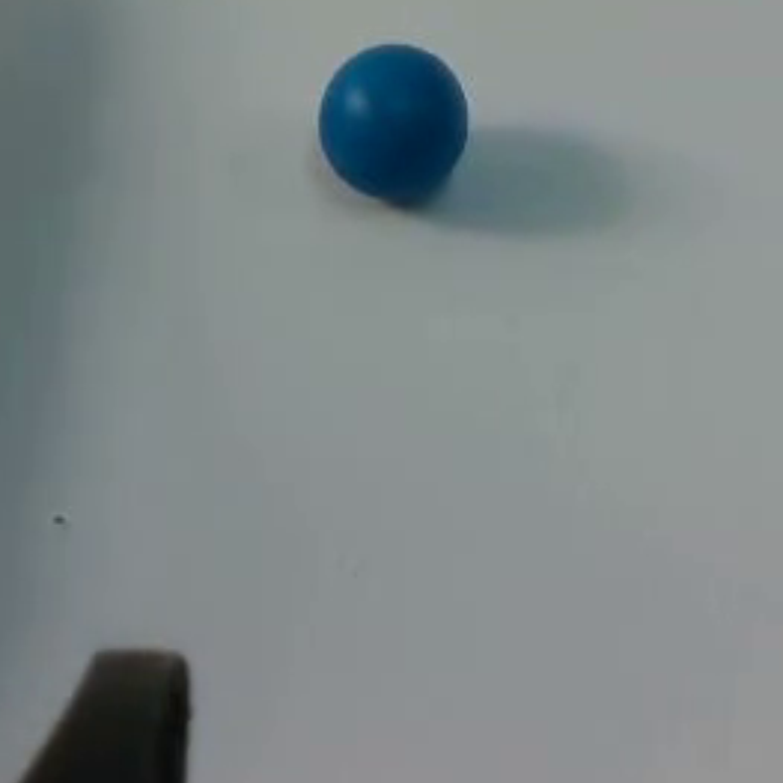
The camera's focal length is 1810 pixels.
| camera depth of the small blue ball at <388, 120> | 49.7 cm. |
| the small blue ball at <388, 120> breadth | 4.2 cm. |
